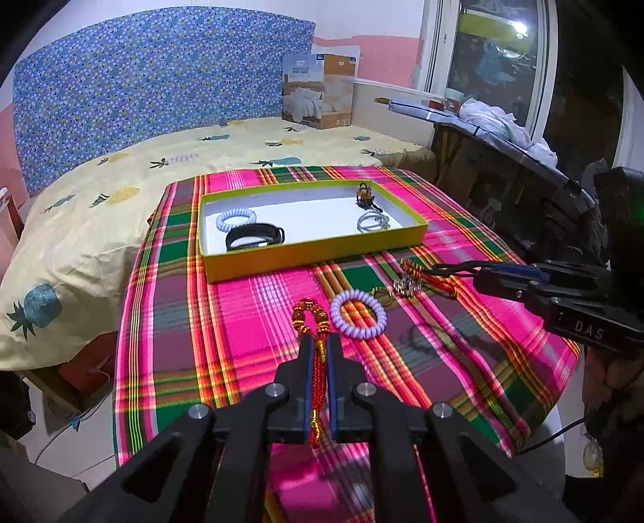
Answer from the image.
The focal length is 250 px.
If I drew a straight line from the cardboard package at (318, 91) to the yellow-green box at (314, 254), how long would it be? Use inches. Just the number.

55.3

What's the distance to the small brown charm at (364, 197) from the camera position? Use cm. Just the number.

36.8

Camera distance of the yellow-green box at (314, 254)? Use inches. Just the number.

10.0

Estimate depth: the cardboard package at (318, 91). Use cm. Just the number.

116.4

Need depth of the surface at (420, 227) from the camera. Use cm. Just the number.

29.7

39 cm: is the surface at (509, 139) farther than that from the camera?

Yes

